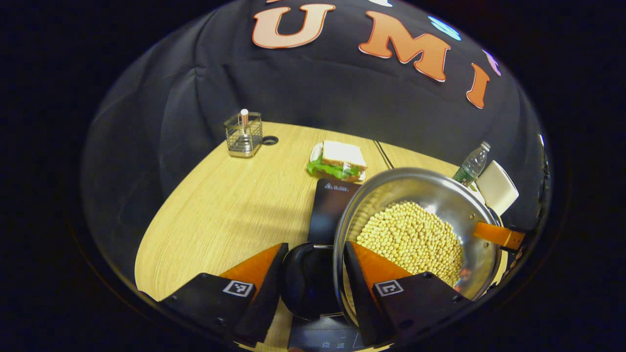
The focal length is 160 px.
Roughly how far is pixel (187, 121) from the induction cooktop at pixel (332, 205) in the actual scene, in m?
The distance is about 0.661 meters.

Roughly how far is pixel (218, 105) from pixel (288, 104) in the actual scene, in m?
The distance is about 0.314 meters.

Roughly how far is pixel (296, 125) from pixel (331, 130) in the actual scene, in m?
The distance is about 0.142 meters.

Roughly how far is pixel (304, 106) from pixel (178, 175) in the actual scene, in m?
The distance is about 0.596 meters.

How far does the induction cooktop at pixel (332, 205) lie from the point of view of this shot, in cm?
The camera is 23.5 centimeters from the induction cooktop at pixel (332, 205).

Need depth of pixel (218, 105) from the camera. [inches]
Pixel (218, 105) sits about 20.6 inches away.

